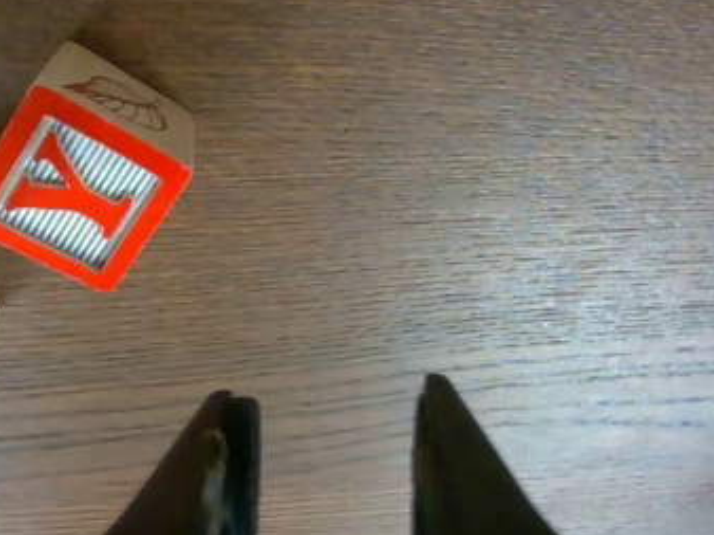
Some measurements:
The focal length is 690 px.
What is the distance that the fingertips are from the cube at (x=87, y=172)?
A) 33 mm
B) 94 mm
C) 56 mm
C
